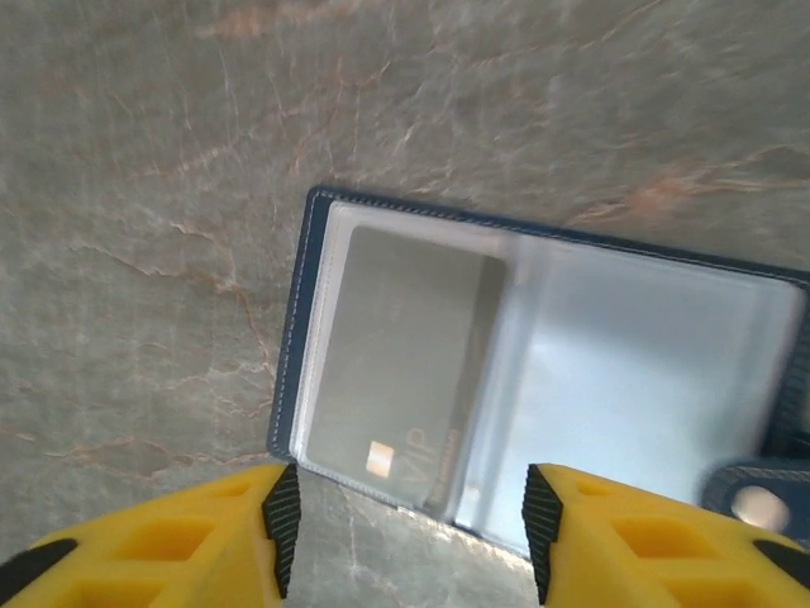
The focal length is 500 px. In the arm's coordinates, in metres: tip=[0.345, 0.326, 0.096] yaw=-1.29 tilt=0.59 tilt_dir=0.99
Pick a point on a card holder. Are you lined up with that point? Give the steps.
Card holder: pixel (660, 342)
Going straight down, the gripper lands at: (495, 411)
Offset right in the picture ~ 0.045 m
Offset up in the picture ~ 0.023 m
Picture right, in the arm's axes = (cos(yaw), sin(yaw)) = (cos(-1.29), sin(-1.29)) = (0.277, -0.961)
Picture up, in the arm's axes = (-sin(yaw), cos(yaw)) = (0.961, 0.277)
Move = offset right * picture right + offset up * picture up = 0.045 * (0.277, -0.961) + 0.023 * (0.961, 0.277) = (0.035, -0.037) m
New position = tip + move = (0.345, 0.326) + (0.035, -0.037) = (0.380, 0.289) m
Length of the move = sqrt(0.035**2 + (-0.037)**2) = 0.051 m
Lined up (within 0.02 m)? 0.051 >= 0.02, so no
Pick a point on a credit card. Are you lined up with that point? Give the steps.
Credit card: pixel (395, 361)
Going straight down, the gripper lands at: (495, 411)
Offset right in the picture ~ -0.033 m
Offset up in the picture ~ 0.014 m
Picture right, in the arm's axes = (cos(yaw), sin(yaw)) = (cos(-1.29), sin(-1.29)) = (0.277, -0.961)
Picture up, in the arm's axes = (-sin(yaw), cos(yaw)) = (0.961, 0.277)
Move = offset right * picture right + offset up * picture up = -0.033 * (0.277, -0.961) + 0.014 * (0.961, 0.277) = (0.004, 0.036) m
New position = tip + move = (0.345, 0.326) + (0.004, 0.036) = (0.349, 0.362) m
Length of the move = sqrt(0.004**2 + 0.036**2) = 0.036 m
Lined up (within 0.02 m)? 0.036 >= 0.02, so no
